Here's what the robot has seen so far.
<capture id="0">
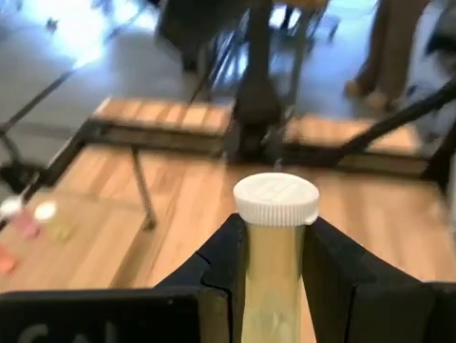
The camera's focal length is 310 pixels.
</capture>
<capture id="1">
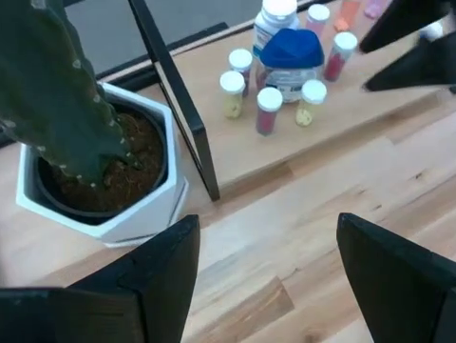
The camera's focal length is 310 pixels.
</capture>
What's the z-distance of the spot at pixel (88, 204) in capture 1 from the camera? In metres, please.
About 0.26 m.
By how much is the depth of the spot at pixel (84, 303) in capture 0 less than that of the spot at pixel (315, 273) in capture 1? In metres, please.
0.33 m.
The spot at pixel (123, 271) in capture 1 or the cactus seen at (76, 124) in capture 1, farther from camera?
The cactus seen at (76, 124) in capture 1.
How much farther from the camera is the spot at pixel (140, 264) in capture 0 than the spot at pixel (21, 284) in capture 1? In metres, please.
0.11 m.
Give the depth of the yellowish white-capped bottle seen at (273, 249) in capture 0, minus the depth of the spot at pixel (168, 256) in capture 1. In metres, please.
0.02 m.
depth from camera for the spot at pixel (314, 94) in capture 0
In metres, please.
About 2.40 m.
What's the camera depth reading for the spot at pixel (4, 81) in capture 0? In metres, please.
About 2.59 m.
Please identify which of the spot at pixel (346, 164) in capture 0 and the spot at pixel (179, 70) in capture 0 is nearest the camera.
The spot at pixel (346, 164) in capture 0.
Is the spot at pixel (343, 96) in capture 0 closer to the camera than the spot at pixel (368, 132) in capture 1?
No.
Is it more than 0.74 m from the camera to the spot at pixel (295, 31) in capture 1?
No.
